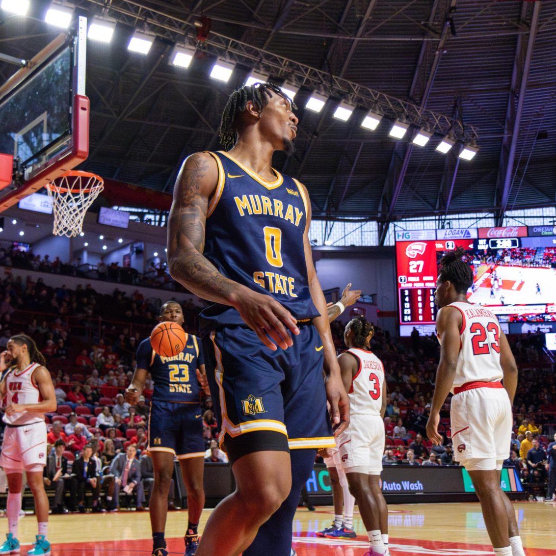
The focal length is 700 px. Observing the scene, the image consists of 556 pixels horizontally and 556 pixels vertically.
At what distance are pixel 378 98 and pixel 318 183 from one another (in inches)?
378

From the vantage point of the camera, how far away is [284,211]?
2.97 metres

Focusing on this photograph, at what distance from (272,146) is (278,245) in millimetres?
528

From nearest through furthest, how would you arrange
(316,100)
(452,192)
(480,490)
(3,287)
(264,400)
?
(264,400) < (480,490) < (316,100) < (3,287) < (452,192)

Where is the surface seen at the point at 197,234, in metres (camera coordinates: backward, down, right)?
(-2.70, -0.17, -0.31)

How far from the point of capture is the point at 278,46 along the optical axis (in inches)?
887

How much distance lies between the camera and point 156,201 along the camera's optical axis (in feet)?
92.2

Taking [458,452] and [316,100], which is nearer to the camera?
[458,452]

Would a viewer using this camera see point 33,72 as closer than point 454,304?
No

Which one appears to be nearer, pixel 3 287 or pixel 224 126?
pixel 224 126

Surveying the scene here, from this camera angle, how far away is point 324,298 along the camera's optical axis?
3.07 m

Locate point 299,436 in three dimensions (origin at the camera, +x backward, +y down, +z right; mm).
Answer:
(-2683, 609, 83)

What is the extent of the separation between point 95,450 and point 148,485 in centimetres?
136

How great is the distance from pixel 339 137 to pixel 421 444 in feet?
42.0

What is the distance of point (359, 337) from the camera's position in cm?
652

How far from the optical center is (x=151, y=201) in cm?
2795

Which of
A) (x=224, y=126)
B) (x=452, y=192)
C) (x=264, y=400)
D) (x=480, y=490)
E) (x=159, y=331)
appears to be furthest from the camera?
(x=452, y=192)

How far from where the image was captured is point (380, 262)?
34.7m

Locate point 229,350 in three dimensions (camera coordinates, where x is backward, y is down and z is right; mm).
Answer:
(-2592, 271, -181)

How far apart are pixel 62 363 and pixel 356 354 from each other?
16437 mm

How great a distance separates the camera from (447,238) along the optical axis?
24.7m

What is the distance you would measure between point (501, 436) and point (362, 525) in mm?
5195

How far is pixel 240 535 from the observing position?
239 cm
